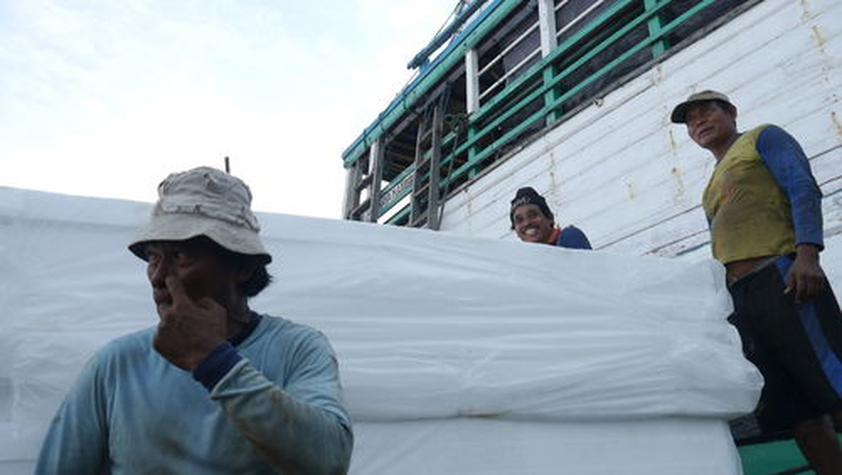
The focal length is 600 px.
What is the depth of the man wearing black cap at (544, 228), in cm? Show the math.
Edges: (520, 187), (591, 249)
True size ≈ 42.8 cm
Apparent size = sqrt((591 - 520)^2 + (249 - 187)^2) = 94 px
Distance = focal length * true size / apparent size = 600 * 42.8 / 94 = 273.2 cm
